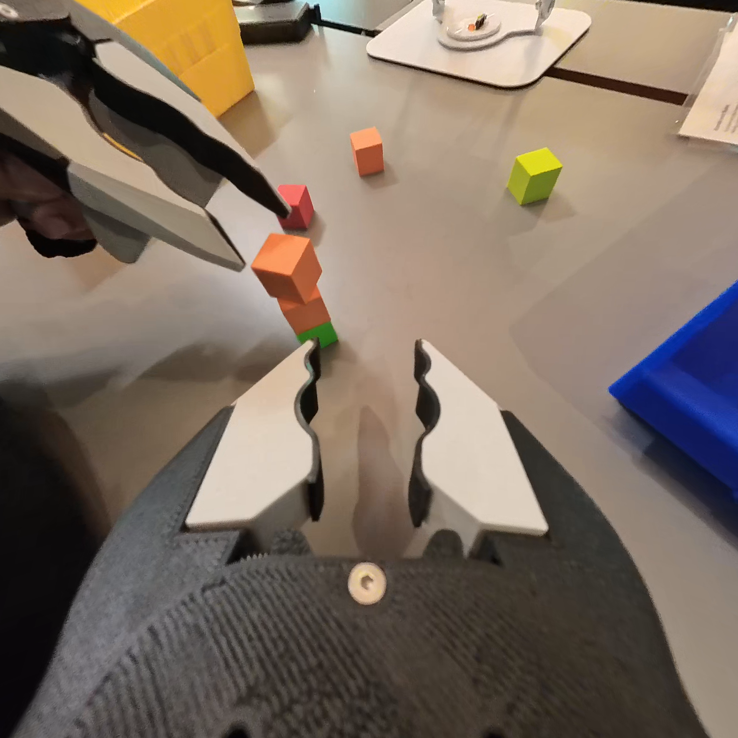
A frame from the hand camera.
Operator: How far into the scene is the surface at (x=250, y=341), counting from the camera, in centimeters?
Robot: roughly 23.6 cm
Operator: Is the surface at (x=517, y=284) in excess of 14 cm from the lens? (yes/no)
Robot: yes
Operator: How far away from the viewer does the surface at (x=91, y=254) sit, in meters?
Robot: roughly 0.303 m
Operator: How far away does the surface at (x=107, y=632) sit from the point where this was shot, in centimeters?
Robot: roughly 4.7 cm
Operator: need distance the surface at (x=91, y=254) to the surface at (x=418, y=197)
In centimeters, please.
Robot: roughly 31.9 cm
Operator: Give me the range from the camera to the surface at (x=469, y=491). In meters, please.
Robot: roughly 0.069 m
